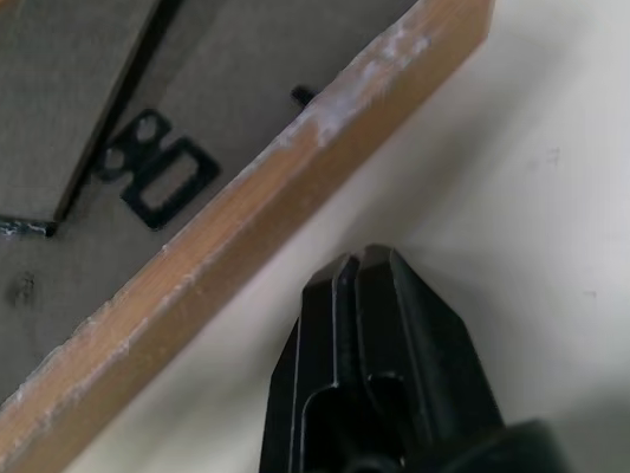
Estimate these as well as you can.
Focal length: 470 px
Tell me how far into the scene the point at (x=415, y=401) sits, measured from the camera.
2.3in
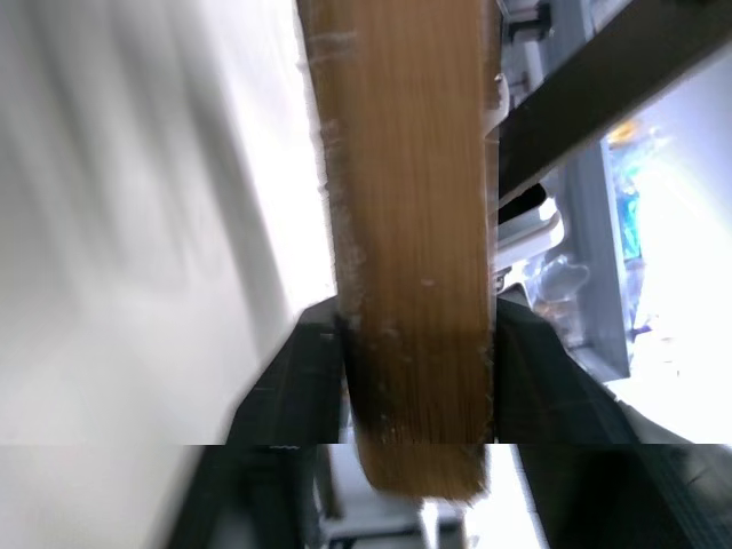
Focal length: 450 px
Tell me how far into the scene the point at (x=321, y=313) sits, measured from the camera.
3.5in
